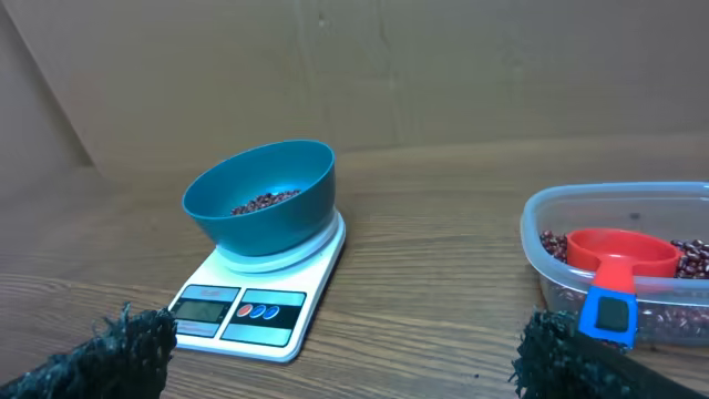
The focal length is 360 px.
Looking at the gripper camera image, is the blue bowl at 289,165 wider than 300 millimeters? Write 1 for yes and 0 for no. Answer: 0
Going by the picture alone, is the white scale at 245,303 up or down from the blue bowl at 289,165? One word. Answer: down
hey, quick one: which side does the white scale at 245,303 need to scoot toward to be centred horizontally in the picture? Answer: right
